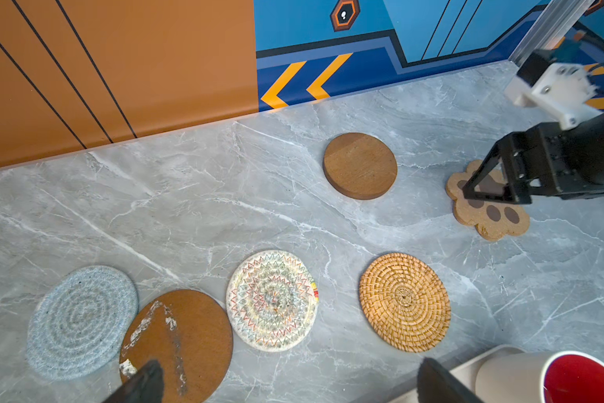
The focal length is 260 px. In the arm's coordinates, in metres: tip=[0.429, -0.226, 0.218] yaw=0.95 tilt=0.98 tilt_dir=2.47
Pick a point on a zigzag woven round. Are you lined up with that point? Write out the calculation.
Zigzag woven round: pixel (271, 296)
Spot straight below the gripper: (273, 380)
Gap right in the image ≈ -0.006 m
Gap up in the image ≈ 0.078 m
Image right, in the arm's axes = (cos(yaw), sin(yaw)) = (cos(0.95), sin(0.95)) = (0.582, 0.813)
Image up, in the arm's axes = (-sin(yaw), cos(yaw)) = (-0.813, 0.582)
Move = gap right × image right + gap up × image up = -0.006 × (0.582, 0.813) + 0.078 × (-0.813, 0.582) = (-0.067, 0.041) m
Goal = tip + move = (0.429, -0.226) + (-0.067, 0.041) = (0.362, -0.185) m
Distance to move = √((-0.067)² + 0.041²) = 0.079 m
Lined up (within 0.02 m)? 0.079 ≥ 0.02, so no
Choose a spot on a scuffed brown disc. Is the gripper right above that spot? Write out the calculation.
Scuffed brown disc: pixel (179, 332)
Spot straight below the gripper: (273, 380)
Gap right in the image ≈ -0.098 m
Gap up in the image ≈ 0.041 m
Image right, in the arm's axes = (cos(yaw), sin(yaw)) = (cos(0.95), sin(0.95)) = (0.582, 0.813)
Image up, in the arm's axes = (-sin(yaw), cos(yaw)) = (-0.813, 0.582)
Move = gap right × image right + gap up × image up = -0.098 × (0.582, 0.813) + 0.041 × (-0.813, 0.582) = (-0.090, -0.056) m
Goal = tip + move = (0.429, -0.226) + (-0.090, -0.056) = (0.339, -0.282) m
Distance to move = √((-0.090)² + (-0.056)²) = 0.106 m
Lined up (within 0.02 m)? 0.106 ≥ 0.02, so no
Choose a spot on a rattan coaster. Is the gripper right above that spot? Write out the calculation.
Rattan coaster: pixel (401, 288)
Spot straight below the gripper: (273, 380)
Gap right in the image ≈ 0.151 m
Gap up in the image ≈ 0.090 m
Image right, in the arm's axes = (cos(yaw), sin(yaw)) = (cos(0.95), sin(0.95)) = (0.582, 0.813)
Image up, in the arm's axes = (-sin(yaw), cos(yaw)) = (-0.813, 0.582)
Move = gap right × image right + gap up × image up = 0.151 × (0.582, 0.813) + 0.090 × (-0.813, 0.582) = (0.015, 0.175) m
Goal = tip + move = (0.429, -0.226) + (0.015, 0.175) = (0.444, -0.051) m
Distance to move = √(0.015² + 0.175²) = 0.176 m
Lined up (within 0.02 m)? 0.176 ≥ 0.02, so no
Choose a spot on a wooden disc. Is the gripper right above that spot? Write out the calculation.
Wooden disc: pixel (360, 165)
Spot straight below the gripper: (273, 380)
Gap right in the image ≈ 0.118 m
Gap up in the image ≈ 0.256 m
Image right, in the arm's axes = (cos(yaw), sin(yaw)) = (cos(0.95), sin(0.95)) = (0.582, 0.813)
Image up, in the arm's axes = (-sin(yaw), cos(yaw)) = (-0.813, 0.582)
Move = gap right × image right + gap up × image up = 0.118 × (0.582, 0.813) + 0.256 × (-0.813, 0.582) = (-0.139, 0.245) m
Goal = tip + move = (0.429, -0.226) + (-0.139, 0.245) = (0.290, 0.019) m
Distance to move = √((-0.139)² + 0.245²) = 0.282 m
Lined up (within 0.02 m)? 0.282 ≥ 0.02, so no
